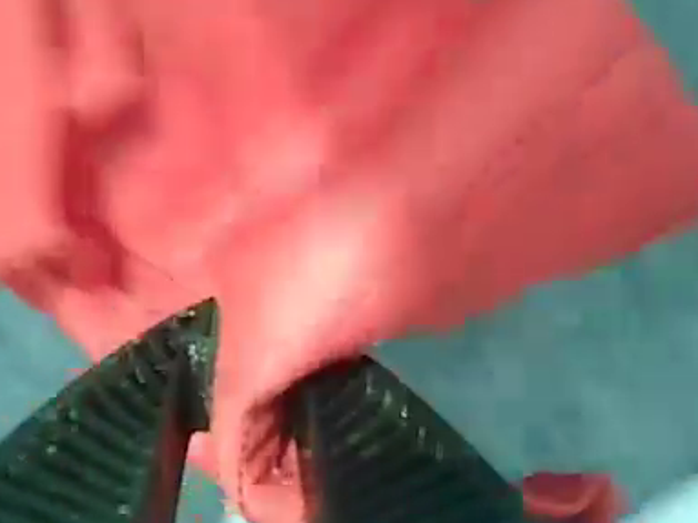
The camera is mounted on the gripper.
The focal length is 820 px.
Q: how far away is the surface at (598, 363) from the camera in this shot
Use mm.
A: About 255 mm from the camera.
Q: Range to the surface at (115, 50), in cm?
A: Approximately 18.8 cm.
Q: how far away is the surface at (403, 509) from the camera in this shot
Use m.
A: Its depth is about 0.093 m.
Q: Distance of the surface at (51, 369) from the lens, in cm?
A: 23.7 cm or so.
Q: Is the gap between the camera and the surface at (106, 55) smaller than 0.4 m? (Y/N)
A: Y
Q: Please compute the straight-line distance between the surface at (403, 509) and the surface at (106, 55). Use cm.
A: Roughly 13.6 cm.
